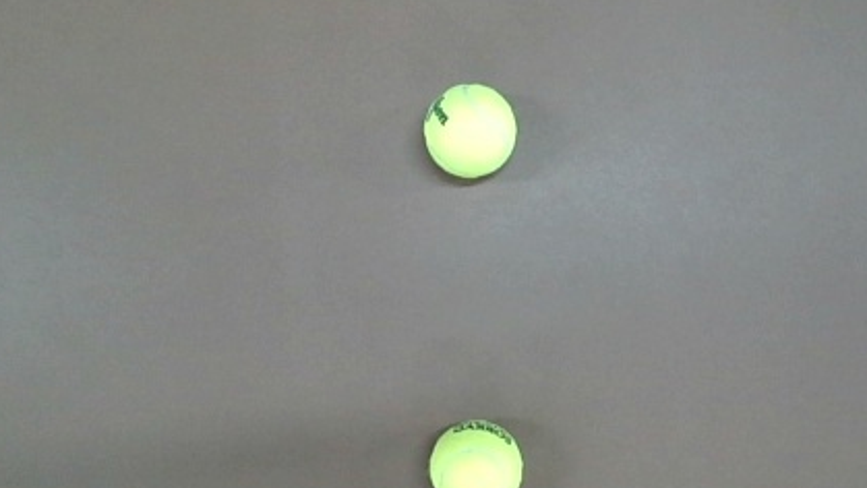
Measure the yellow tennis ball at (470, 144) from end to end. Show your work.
Physical size ≈ 6.6 cm
Edges: (470, 85), (470, 178)
Apparent size = 178 - 85 = 93 px
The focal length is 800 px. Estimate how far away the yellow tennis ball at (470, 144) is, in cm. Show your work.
Depth = focal length · physical size / apparent size = 800 · 6.6 / 93 = 56.8 cm
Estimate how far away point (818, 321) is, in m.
0.62
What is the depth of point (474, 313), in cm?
62.0
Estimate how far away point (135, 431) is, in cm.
61.6
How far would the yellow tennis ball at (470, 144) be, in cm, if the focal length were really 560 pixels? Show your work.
Depth = focal length · physical size / apparent size = 560 · 6.6 / 93 = 39.7 cm
